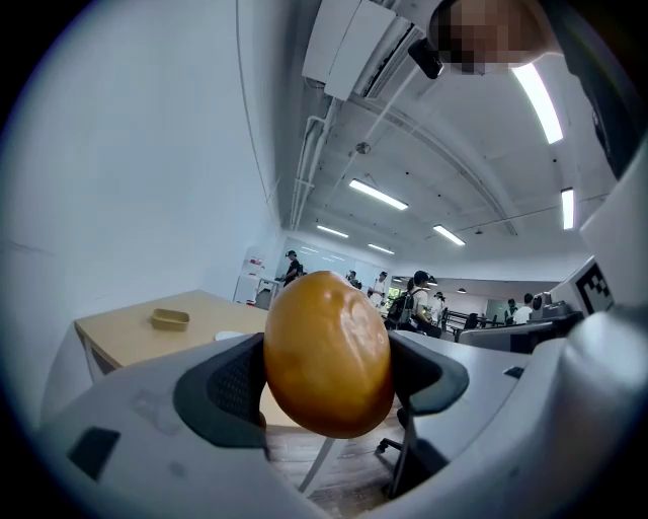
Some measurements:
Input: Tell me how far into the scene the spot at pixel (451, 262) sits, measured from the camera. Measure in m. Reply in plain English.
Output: About 3.98 m from the camera.
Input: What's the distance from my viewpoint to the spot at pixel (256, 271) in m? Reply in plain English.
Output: The camera is 2.24 m from the spot at pixel (256, 271).
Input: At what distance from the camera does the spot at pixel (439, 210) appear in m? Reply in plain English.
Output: I'd estimate 3.27 m.
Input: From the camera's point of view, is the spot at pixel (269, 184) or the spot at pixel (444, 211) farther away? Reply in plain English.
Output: I'd go with the spot at pixel (444, 211).
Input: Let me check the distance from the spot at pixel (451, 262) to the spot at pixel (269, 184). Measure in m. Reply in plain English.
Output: It comes to 5.28 m.
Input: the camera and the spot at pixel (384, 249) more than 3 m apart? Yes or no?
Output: yes
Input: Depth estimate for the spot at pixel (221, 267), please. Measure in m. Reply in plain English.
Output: 1.41 m.
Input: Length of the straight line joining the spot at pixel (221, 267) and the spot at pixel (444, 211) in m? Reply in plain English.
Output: Around 4.70 m, point to point.
